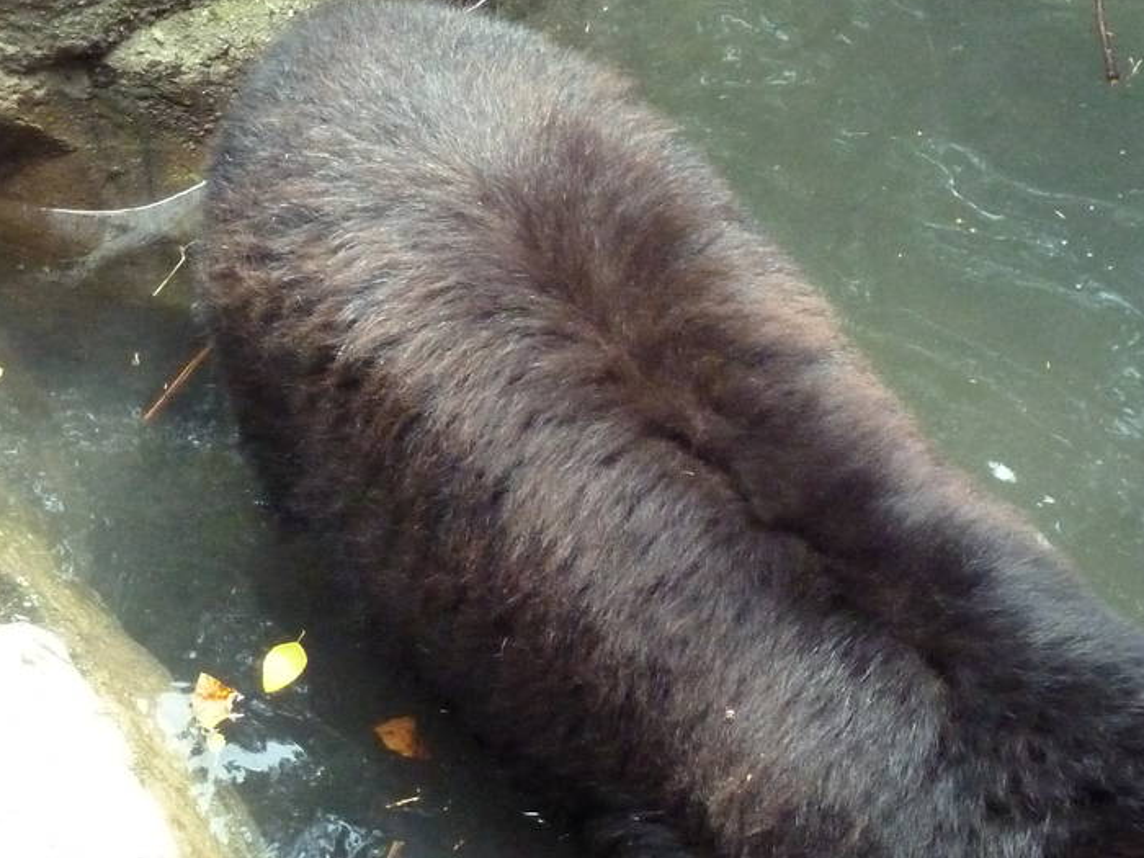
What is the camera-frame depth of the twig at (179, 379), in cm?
487.4
